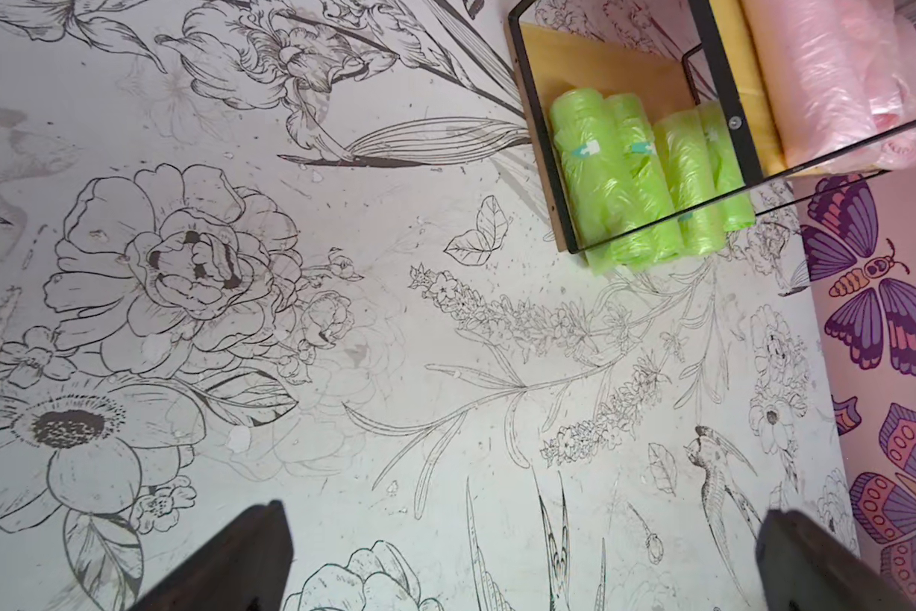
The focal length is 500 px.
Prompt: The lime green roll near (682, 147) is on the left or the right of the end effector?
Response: right

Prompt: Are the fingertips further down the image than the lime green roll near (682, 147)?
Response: yes

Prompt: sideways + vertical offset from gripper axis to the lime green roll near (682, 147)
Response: 15 cm right and 5 cm down

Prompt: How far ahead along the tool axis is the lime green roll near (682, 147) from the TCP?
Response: 42 cm

